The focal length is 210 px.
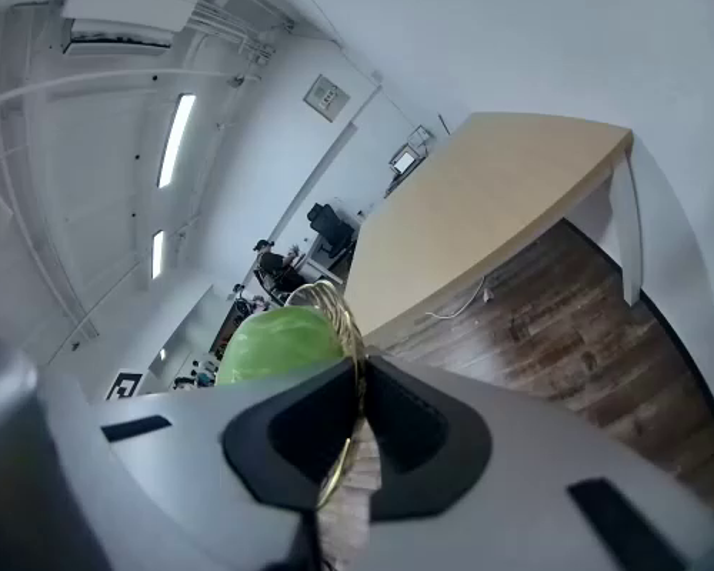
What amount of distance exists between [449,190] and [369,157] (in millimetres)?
2792

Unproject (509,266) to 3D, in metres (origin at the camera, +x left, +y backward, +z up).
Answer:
(-0.920, -1.139, 0.097)

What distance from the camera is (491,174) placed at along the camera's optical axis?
518 millimetres

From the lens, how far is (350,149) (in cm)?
290.1

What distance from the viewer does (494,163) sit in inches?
20.85

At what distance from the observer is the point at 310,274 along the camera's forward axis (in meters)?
4.910

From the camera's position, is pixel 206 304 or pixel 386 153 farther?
pixel 206 304

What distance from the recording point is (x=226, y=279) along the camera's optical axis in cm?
525.5

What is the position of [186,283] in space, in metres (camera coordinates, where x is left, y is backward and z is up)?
(4.287, -4.654, -0.051)

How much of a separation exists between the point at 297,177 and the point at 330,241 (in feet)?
4.064

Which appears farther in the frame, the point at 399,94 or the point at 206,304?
the point at 206,304

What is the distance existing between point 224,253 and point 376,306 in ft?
16.867

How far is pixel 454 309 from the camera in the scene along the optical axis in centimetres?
136.6

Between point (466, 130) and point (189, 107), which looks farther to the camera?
point (189, 107)

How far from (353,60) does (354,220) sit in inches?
99.86

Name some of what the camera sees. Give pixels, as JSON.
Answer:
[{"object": "vegetable", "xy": [274, 340]}]

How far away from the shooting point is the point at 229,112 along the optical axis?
7.731 ft

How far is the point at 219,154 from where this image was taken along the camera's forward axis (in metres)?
3.047
